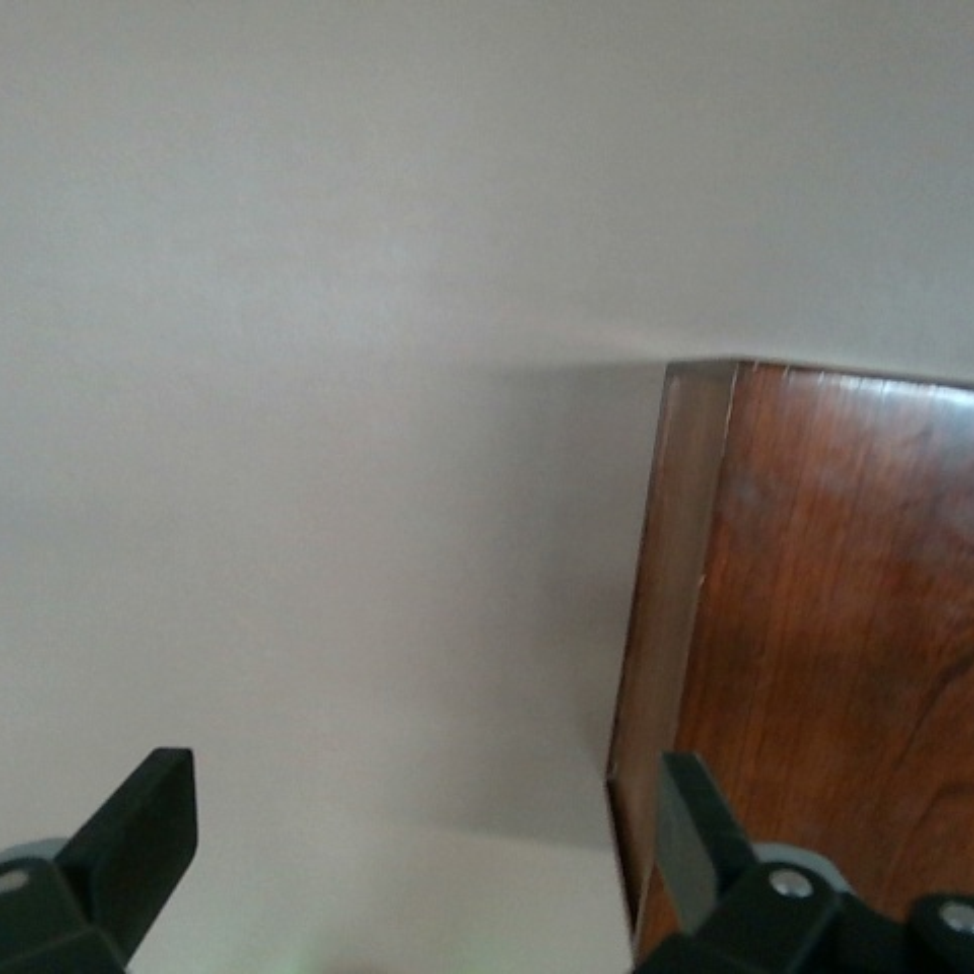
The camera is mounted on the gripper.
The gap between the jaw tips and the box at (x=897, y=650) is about 327 mm.
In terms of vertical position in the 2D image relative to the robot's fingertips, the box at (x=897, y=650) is further up.
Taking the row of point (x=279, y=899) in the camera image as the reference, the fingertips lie above it.
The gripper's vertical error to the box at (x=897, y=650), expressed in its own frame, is 37 mm down.
